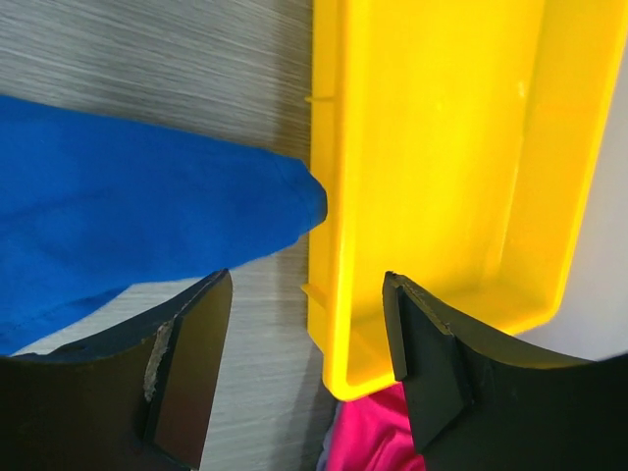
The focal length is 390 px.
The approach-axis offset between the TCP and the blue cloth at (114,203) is 5.3 cm.
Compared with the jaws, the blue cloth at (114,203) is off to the left.
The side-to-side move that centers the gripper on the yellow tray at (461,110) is 12.0 cm to the right.
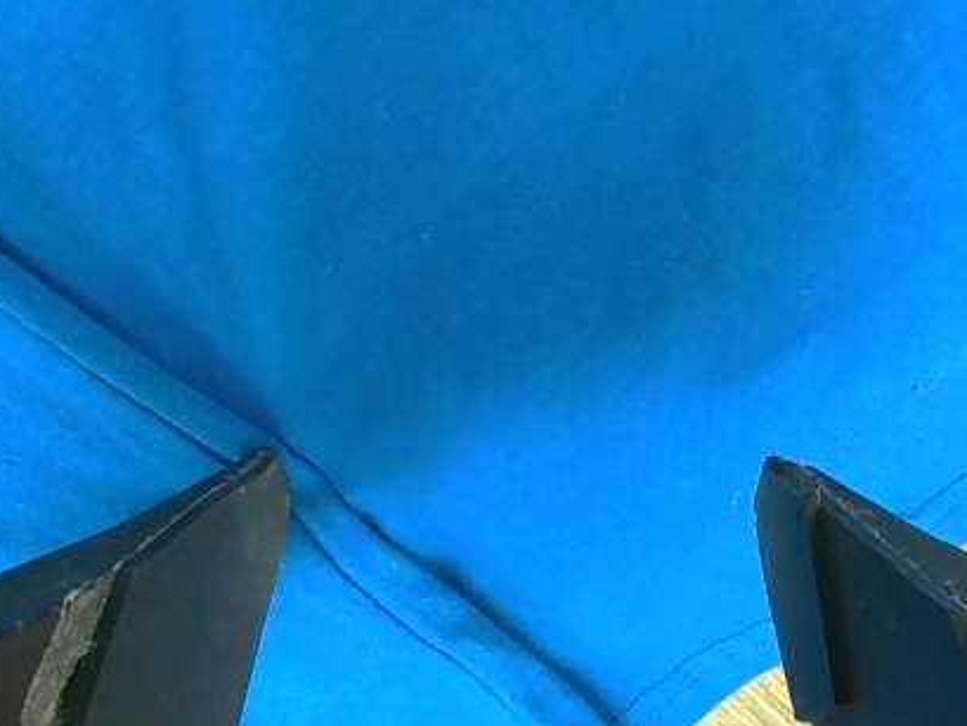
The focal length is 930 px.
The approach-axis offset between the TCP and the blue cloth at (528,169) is 2.7 cm.
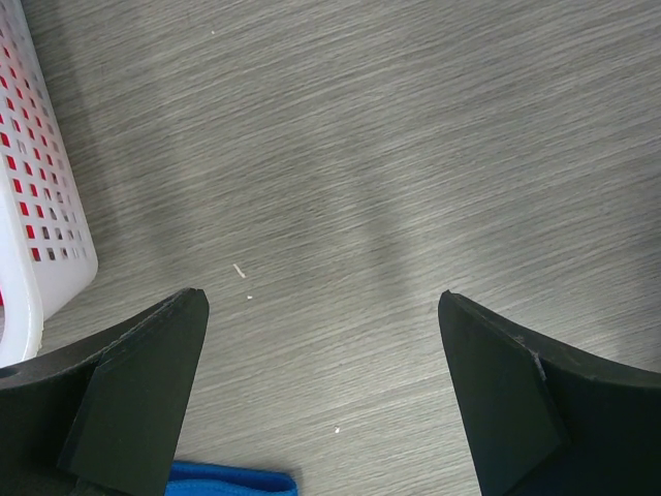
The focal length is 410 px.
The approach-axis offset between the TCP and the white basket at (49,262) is 3.6 cm.
